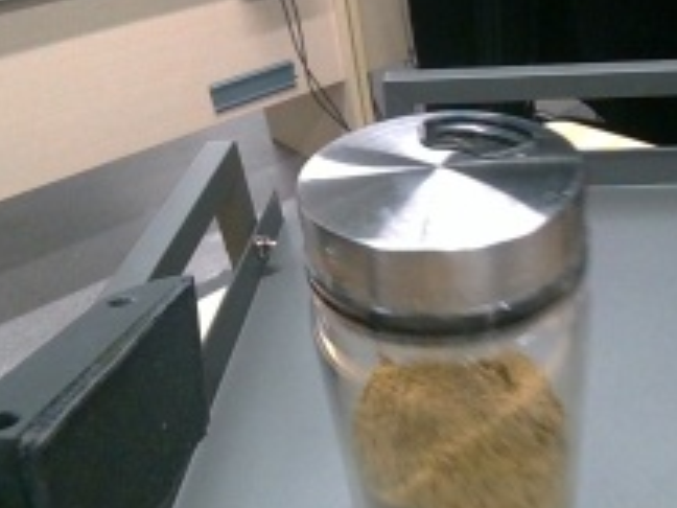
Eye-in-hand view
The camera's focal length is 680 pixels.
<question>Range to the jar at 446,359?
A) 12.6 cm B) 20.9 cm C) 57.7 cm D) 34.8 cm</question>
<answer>A</answer>
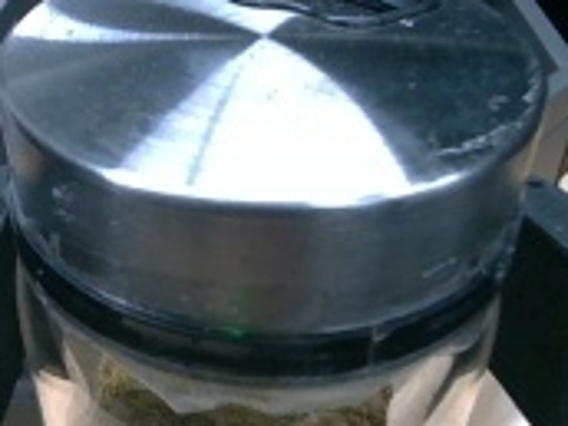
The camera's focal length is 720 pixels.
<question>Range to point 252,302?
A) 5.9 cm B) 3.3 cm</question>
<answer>A</answer>
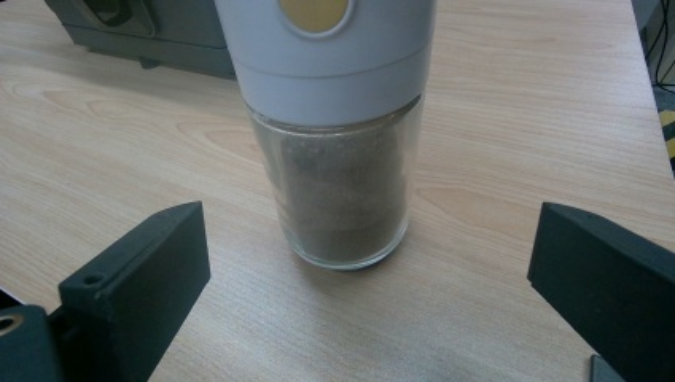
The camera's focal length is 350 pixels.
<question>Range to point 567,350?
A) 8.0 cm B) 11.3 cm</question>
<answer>B</answer>
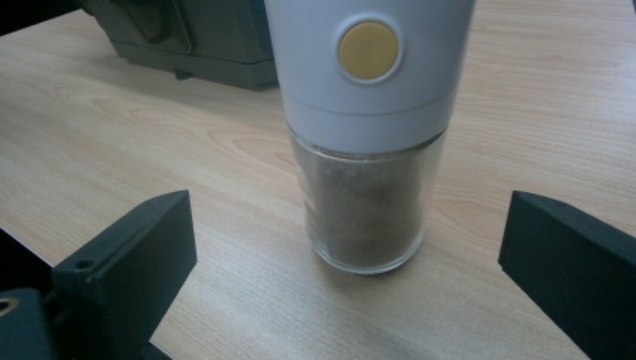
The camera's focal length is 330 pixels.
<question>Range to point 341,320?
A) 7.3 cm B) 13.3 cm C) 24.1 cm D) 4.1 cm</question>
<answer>B</answer>
